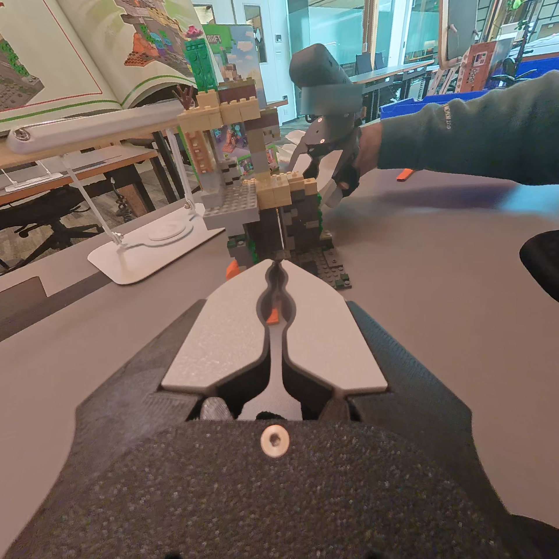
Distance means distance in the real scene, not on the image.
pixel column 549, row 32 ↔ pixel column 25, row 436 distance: 686 centimeters
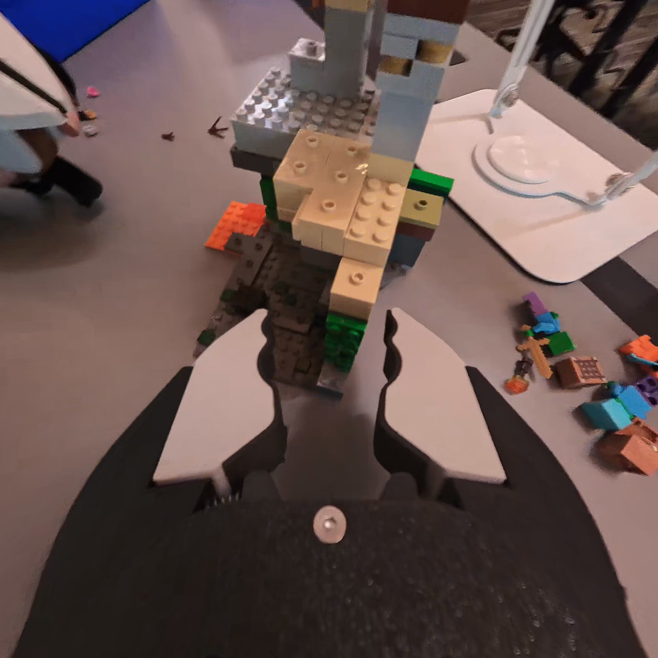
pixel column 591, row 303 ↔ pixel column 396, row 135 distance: 21 centimeters
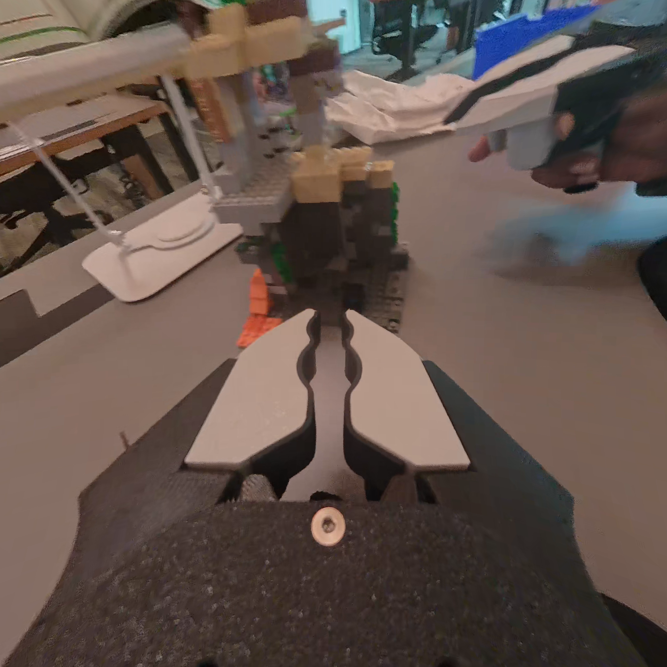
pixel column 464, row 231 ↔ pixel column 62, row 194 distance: 212 centimeters
